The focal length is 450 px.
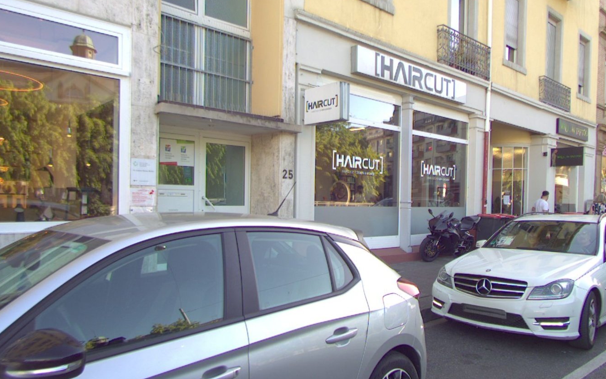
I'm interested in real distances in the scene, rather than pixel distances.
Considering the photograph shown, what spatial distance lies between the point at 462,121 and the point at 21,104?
37.8 ft

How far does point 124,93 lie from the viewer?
607cm

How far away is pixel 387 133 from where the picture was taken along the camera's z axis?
1032 centimetres

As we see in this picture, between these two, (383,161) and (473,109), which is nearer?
(383,161)

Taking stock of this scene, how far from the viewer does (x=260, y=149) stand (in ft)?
26.7

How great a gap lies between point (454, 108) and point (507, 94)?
8.25ft

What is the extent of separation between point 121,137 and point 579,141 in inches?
686

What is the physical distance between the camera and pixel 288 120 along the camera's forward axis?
301 inches

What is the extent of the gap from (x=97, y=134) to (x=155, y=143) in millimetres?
1076

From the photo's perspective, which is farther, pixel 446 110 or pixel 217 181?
pixel 446 110

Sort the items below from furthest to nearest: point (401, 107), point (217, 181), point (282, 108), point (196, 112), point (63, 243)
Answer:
point (401, 107) > point (217, 181) > point (282, 108) > point (196, 112) > point (63, 243)

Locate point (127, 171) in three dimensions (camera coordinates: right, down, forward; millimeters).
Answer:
(-2356, -222, 6059)

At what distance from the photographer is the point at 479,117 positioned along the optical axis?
12.1m

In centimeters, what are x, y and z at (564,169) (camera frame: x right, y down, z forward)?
(1087, -79, 1879)

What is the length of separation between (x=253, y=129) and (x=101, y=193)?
8.78 ft

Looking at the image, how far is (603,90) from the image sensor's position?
18553 mm

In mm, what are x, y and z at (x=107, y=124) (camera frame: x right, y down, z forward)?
(-3026, -965, 7021)

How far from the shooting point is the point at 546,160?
1521cm

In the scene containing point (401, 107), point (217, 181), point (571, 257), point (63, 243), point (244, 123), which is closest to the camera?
point (63, 243)

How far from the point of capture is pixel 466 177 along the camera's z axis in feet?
40.1

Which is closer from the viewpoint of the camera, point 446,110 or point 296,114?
point 296,114

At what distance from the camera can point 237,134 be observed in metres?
8.19

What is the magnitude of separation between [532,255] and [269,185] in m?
4.32
